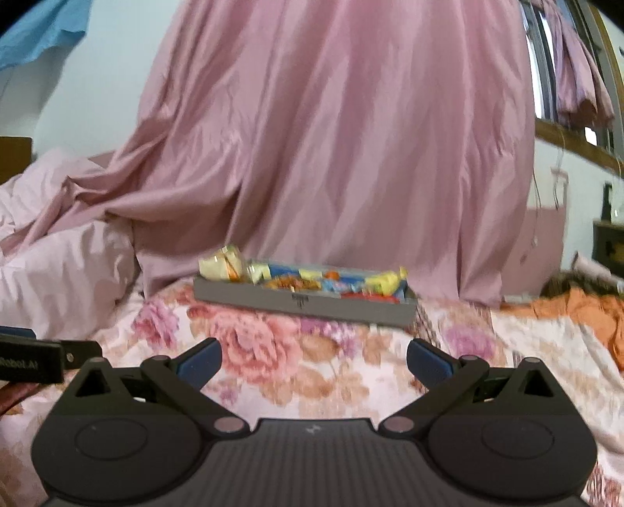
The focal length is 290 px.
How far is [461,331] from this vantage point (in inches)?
15.64

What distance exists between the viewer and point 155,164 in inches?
22.29

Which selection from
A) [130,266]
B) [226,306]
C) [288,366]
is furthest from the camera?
[130,266]

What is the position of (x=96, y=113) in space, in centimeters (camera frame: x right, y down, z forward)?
(-77.9, -56.3, 69.3)

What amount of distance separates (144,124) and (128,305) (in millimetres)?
381

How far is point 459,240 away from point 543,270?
383 millimetres

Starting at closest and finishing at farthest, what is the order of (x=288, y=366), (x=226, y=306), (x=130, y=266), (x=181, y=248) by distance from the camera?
(x=288, y=366), (x=226, y=306), (x=130, y=266), (x=181, y=248)

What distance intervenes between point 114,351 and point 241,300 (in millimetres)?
238

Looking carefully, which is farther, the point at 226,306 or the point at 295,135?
the point at 295,135

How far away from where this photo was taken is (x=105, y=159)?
731 millimetres

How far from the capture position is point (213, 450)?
46 millimetres

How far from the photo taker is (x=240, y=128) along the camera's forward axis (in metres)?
0.610

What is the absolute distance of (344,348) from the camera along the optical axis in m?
0.394

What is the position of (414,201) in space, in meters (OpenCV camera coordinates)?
(0.242, -0.170, 0.660)

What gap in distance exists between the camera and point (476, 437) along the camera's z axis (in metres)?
0.046

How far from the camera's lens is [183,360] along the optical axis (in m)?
0.092

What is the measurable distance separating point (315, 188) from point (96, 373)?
631 millimetres

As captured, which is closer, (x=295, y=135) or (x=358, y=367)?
(x=358, y=367)

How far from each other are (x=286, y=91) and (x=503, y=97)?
568mm

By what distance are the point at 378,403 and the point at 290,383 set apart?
0.119 metres

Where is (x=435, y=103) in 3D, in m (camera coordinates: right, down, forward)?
(0.290, -0.403, 0.568)

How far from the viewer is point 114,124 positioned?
2.332 feet
